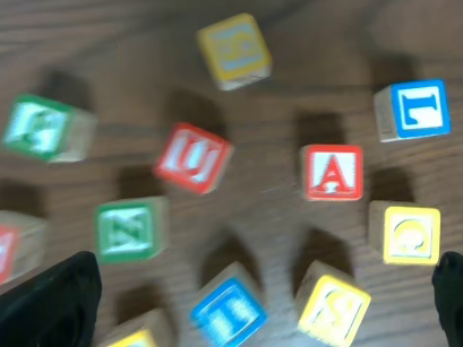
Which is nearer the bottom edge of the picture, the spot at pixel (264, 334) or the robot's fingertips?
The spot at pixel (264, 334).
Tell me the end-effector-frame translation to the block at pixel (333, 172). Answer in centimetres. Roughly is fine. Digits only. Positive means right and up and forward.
4, -3, 10
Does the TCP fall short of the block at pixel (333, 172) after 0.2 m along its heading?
No.
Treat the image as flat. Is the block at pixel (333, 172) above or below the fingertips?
Above.
